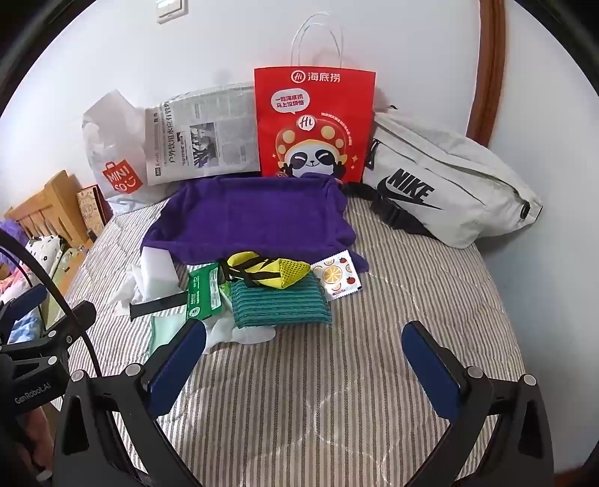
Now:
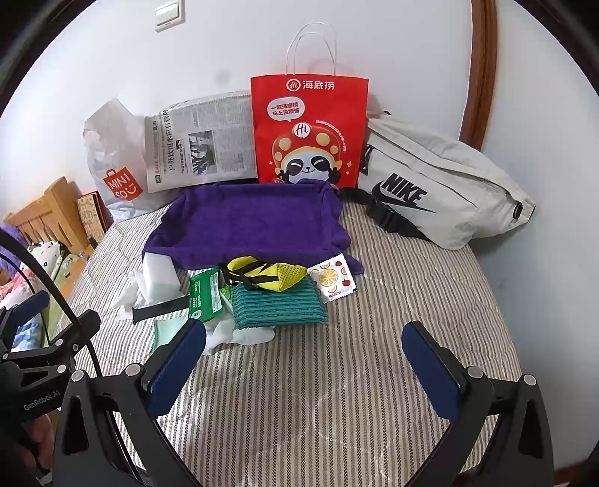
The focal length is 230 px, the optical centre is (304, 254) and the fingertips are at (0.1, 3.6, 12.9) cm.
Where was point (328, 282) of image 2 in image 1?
[332, 280]
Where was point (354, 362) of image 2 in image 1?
[358, 363]
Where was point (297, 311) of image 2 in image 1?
[299, 310]
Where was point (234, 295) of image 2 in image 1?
[234, 291]
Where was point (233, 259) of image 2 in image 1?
[233, 254]
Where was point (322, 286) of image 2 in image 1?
[325, 284]
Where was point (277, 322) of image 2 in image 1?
[279, 321]
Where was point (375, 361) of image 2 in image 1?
[380, 362]
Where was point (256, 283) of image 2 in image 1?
[257, 279]
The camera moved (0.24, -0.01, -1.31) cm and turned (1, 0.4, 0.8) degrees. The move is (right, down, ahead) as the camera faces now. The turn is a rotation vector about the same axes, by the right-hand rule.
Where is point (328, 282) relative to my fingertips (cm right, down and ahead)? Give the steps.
In image 1: (332, 280)
Lens distortion: small
Without the rotation = (332, 280) rotated by (-1, -0.4, -0.8) degrees = (331, 284)
Parallax in x = 331 − 328 = 3 px, too small to triangulate
Depth by eye ≈ 34.1 cm
Right of the camera = (x − centre x) × depth / focal length = (328 − 304) × 34.1 / 230 = 3.6 cm
Down from the camera = (y − centre y) × depth / focal length = (282 − 254) × 34.1 / 230 = 4.2 cm
From the fingertips = (right, down, depth) − fingertips = (3.6, 4.2, 34.1) − (0.1, 3.6, 12.9) = (3.5, 0.6, 21.2) cm
Between the fingers? no
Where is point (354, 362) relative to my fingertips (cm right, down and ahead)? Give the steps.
In image 1: (358, 363)
Lens distortion: too large to triangulate
Depth by eye ≈ 26.7 cm
Right of the camera ≈ 6.4 cm
Down from the camera ≈ 13.8 cm
From the fingertips = (right, down, depth) − fingertips = (6.4, 13.8, 26.7) − (0.1, 3.6, 12.9) = (6.3, 10.2, 13.8) cm
Between the fingers? no
